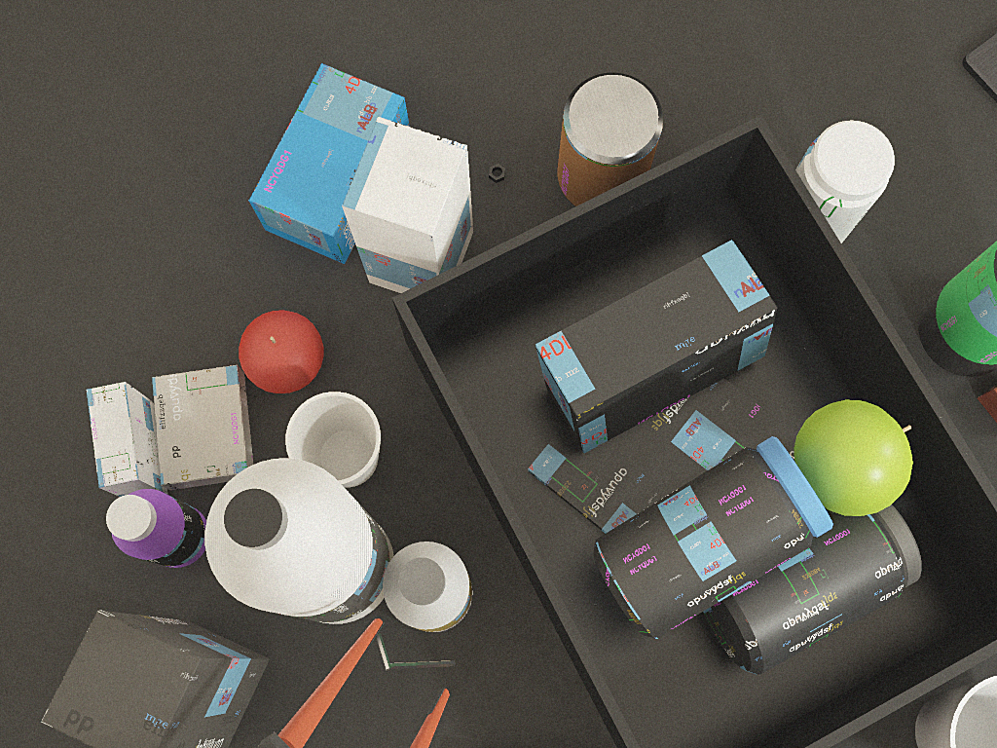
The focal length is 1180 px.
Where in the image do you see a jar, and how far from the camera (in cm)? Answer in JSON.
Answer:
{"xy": [710, 538], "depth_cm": 74.8}

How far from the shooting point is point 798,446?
79.9 cm

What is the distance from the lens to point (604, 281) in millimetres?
954

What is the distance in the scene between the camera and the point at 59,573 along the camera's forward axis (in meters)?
0.904

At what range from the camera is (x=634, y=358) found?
0.829 meters

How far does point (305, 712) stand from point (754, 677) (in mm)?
398

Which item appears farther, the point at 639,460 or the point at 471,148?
the point at 471,148

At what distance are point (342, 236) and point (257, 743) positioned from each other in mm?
388

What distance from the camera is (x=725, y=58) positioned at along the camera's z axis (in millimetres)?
1003

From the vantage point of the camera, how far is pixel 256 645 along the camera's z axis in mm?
891

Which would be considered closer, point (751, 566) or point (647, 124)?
point (751, 566)

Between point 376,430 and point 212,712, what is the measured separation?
21.9 cm

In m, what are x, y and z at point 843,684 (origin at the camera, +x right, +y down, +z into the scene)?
(0.257, 0.231, 0.879)

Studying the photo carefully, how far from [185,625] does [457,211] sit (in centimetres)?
35.5

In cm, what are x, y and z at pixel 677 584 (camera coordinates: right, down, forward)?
(11.4, 13.4, 75.2)

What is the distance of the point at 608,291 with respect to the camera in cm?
95.2

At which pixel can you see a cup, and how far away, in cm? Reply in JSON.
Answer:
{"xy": [336, 436], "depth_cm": 92.4}

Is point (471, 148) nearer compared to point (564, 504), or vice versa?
point (564, 504)

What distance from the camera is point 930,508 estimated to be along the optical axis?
89.4cm
